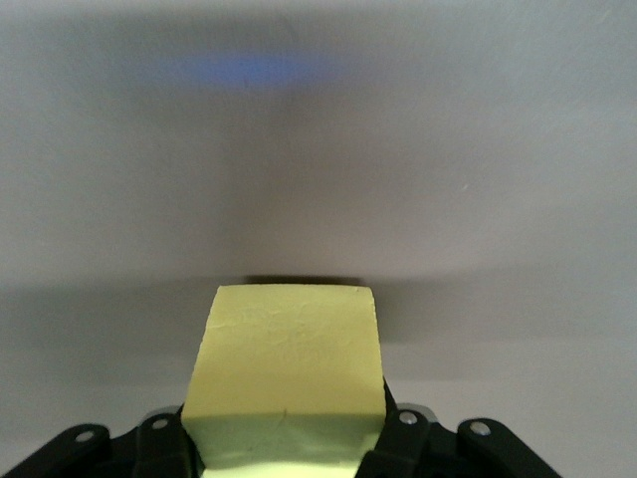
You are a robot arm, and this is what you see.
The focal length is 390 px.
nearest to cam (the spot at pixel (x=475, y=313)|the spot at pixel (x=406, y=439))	The spot at pixel (x=406, y=439)
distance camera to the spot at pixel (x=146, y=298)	17.2 cm
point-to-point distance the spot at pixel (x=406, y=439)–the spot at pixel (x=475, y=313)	8.6 cm
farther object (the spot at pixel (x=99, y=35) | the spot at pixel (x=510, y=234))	The spot at pixel (x=510, y=234)
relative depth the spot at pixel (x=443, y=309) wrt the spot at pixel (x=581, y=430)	-4.8 cm
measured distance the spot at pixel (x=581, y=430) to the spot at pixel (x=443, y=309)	13.2 cm
